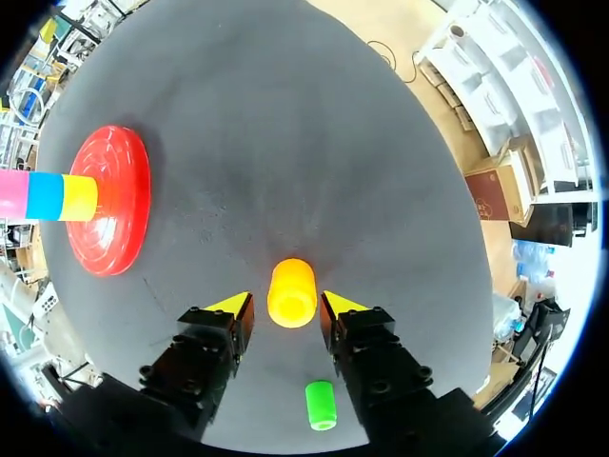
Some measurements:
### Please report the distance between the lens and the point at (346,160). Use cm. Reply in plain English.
Seen from the camera, the point at (346,160) lies at a depth of 15.0cm.

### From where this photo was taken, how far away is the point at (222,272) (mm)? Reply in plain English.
The point at (222,272) appears at a camera distance of 157mm.

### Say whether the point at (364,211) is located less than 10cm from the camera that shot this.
Nope

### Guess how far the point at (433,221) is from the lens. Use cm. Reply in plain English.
From the lens, the point at (433,221) is about 14.9cm away.

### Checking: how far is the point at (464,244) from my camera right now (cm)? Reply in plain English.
Relative to the camera, the point at (464,244) sits at a depth of 14.8cm.

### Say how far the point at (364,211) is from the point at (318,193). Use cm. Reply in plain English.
The real-world distance between the point at (364,211) and the point at (318,193) is approximately 4.0cm.

